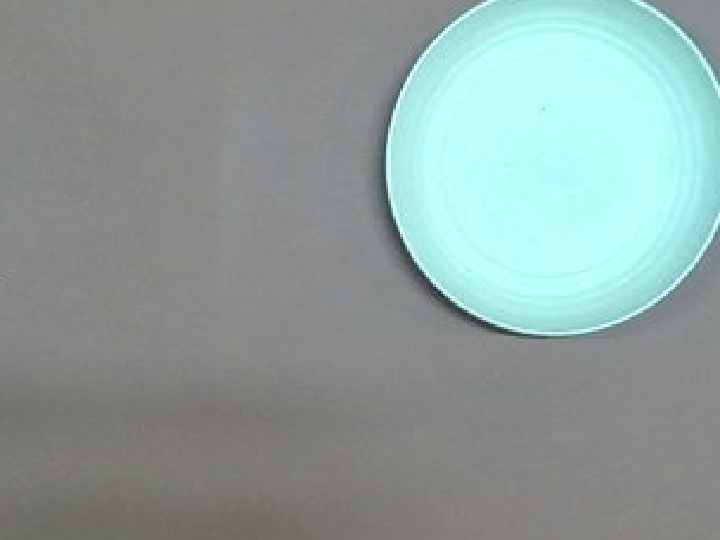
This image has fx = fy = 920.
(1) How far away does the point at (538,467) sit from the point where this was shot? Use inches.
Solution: About 24.6 inches
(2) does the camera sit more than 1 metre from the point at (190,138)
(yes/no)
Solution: No
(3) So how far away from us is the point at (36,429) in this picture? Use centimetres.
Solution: About 63.5 centimetres
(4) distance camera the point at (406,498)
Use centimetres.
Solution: About 62.7 centimetres
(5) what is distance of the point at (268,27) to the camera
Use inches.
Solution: About 24.8 inches
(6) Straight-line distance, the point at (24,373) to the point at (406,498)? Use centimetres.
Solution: About 28.1 centimetres
